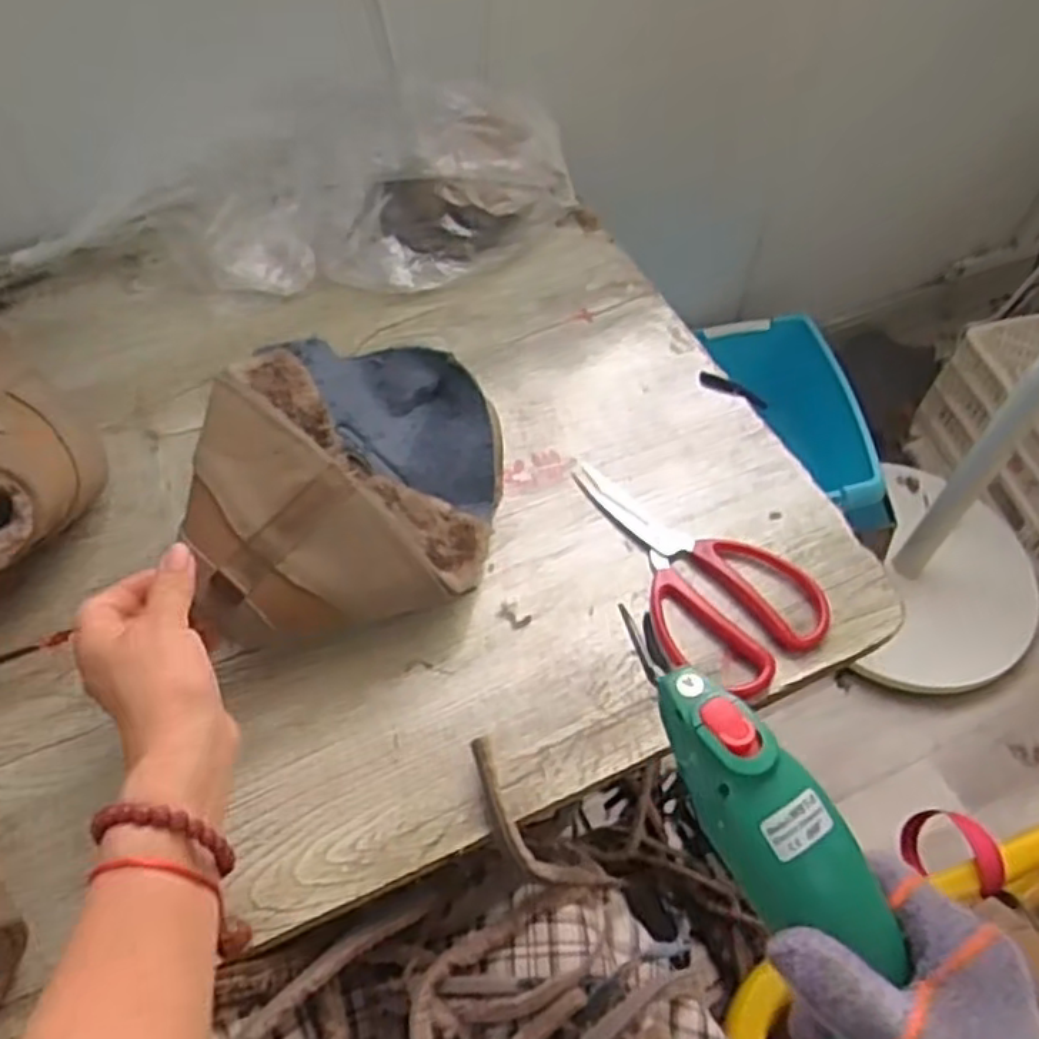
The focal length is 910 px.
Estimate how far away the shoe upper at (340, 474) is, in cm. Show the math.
Opposite edges: (189, 491), (502, 491)
Physical size ~ 19.4 cm
Size in the image = 502 - 189 = 313 px
Depth = focal length * physical size / size in the image = 910 * 19.4 / 313 = 56.4 cm
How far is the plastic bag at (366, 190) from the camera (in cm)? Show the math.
Opposite edges: (203, 254), (563, 149)
Physical size ~ 31.1 cm
Size in the image = sqrt((563 - 203)**2 + (254 - 149)**2) = 375 px
Depth = focal length * physical size / size in the image = 910 * 31.1 / 375 = 75.5 cm
